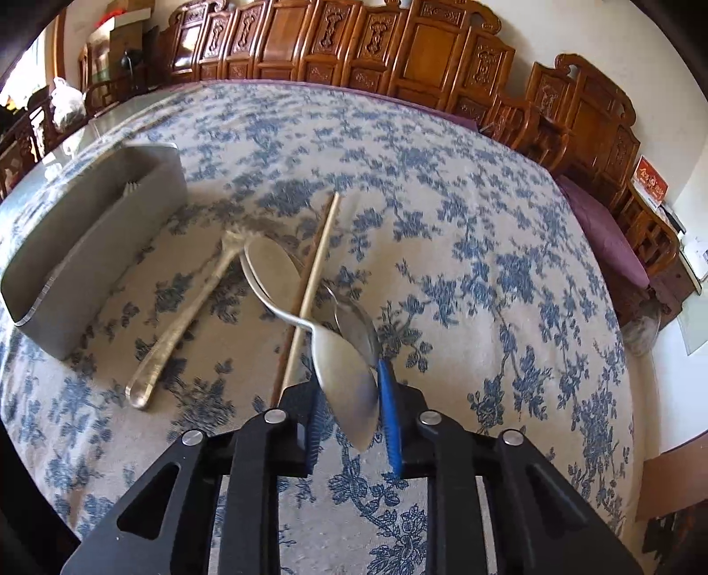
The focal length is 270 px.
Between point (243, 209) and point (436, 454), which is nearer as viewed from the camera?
point (436, 454)

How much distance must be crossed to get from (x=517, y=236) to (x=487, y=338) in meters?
0.162

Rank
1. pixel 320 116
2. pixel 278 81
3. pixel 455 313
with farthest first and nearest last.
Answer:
pixel 278 81
pixel 320 116
pixel 455 313

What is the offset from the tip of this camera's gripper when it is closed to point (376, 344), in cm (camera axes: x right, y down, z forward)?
(1.4, -0.8, 3.7)

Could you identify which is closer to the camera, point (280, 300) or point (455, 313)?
point (280, 300)

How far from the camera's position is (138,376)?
0.126 meters

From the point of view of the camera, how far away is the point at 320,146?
30.9 cm

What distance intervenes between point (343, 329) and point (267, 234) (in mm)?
103

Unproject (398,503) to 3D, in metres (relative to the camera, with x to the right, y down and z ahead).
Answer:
(0.025, 0.110, 0.115)

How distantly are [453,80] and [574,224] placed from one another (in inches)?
36.81

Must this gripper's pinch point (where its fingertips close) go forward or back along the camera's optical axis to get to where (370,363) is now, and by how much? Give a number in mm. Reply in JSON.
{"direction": "forward", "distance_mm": 24}

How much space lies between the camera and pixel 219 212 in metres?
0.215

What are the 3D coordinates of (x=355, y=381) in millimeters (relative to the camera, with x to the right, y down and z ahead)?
(1, 36, 116)

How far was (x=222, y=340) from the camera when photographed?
0.153 m

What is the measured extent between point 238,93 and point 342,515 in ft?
2.382

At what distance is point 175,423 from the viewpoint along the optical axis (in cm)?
11.8

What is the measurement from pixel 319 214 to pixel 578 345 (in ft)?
0.911

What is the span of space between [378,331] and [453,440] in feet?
0.367

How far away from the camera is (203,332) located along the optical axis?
0.153 meters

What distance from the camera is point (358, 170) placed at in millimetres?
286

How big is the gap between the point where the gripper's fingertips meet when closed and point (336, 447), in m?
0.044

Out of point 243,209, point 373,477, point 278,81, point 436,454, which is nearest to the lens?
point 436,454

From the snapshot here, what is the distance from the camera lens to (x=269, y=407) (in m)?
0.136

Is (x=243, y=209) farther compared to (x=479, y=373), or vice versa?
(x=243, y=209)

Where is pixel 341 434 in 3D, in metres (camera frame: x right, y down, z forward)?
(-0.006, 0.073, 0.134)

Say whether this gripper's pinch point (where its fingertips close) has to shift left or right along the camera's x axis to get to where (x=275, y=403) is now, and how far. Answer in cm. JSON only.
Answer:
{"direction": "left", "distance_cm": 4.3}

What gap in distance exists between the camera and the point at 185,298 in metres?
0.163
